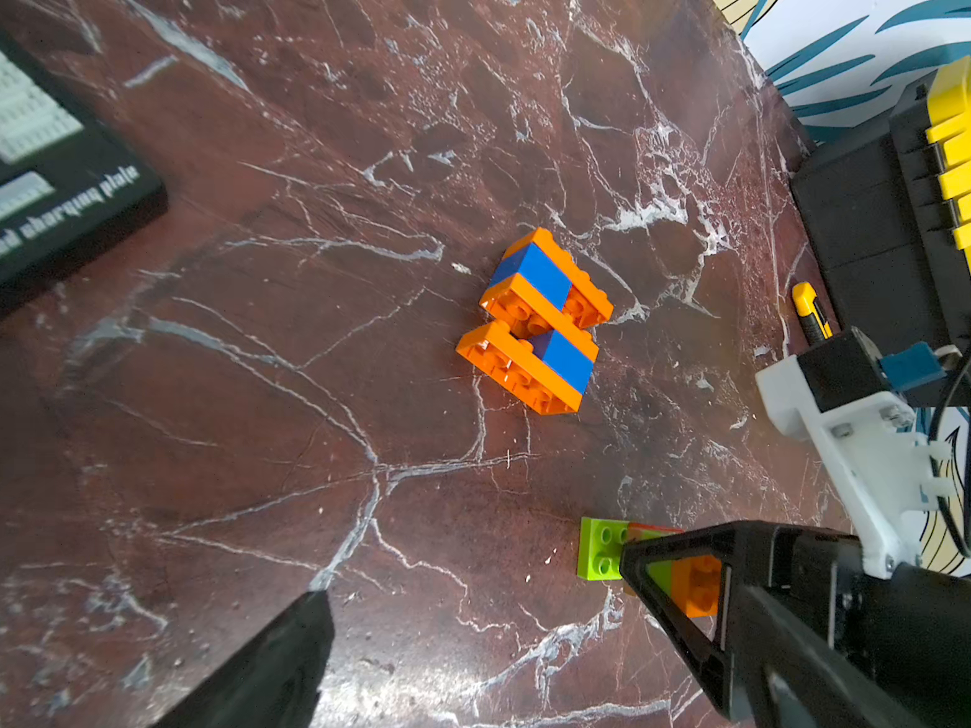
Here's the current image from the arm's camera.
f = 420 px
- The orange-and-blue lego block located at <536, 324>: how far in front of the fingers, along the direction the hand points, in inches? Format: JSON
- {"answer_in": 5.8}
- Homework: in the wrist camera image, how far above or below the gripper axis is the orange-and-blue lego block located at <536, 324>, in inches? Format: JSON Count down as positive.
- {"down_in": -0.3}
